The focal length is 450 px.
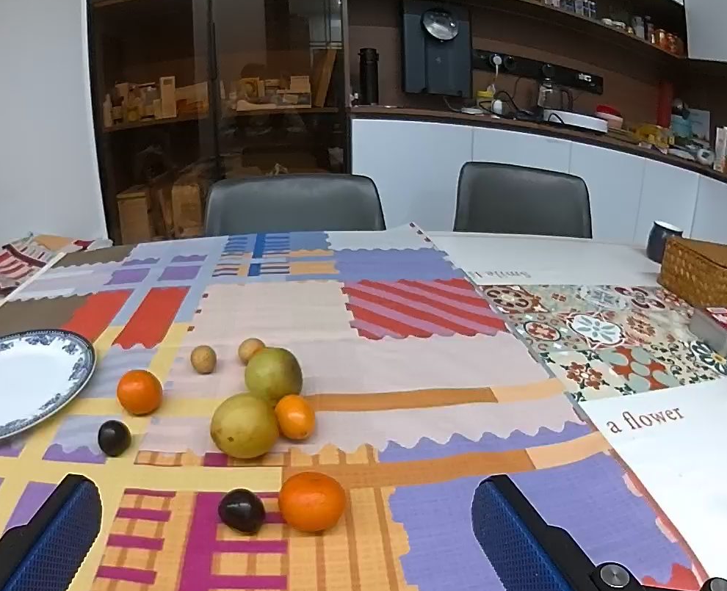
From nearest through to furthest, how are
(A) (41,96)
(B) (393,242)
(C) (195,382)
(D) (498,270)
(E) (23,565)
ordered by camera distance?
1. (E) (23,565)
2. (C) (195,382)
3. (D) (498,270)
4. (B) (393,242)
5. (A) (41,96)

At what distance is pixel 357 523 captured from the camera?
0.264 meters

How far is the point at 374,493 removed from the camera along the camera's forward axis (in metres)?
0.291

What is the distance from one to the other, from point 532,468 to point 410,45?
5.402 ft

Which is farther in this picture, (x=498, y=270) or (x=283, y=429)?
(x=498, y=270)

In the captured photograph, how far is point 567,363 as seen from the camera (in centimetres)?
46.7

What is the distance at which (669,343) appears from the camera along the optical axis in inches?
20.75

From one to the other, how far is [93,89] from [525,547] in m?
1.614

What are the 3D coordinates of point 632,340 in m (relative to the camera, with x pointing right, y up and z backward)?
(0.363, -0.048, -0.527)

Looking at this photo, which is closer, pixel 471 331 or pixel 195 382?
pixel 195 382

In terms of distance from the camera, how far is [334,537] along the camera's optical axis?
253 millimetres

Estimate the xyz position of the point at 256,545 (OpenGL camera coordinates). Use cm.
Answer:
(-6.2, -15.3, -24.2)

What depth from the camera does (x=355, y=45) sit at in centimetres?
157.5

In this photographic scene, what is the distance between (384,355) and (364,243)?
399mm

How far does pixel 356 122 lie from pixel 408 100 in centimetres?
50.3

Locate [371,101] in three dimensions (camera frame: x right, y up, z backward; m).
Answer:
(0.048, 0.696, -1.527)

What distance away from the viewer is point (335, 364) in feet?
1.452

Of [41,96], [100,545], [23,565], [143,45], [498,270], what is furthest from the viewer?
[41,96]

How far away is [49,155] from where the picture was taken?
4.889ft

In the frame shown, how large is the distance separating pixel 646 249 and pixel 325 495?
1006 millimetres

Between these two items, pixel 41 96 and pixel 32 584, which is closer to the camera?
pixel 32 584

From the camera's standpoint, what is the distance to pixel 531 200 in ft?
3.552

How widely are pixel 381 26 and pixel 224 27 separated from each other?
63.1 centimetres
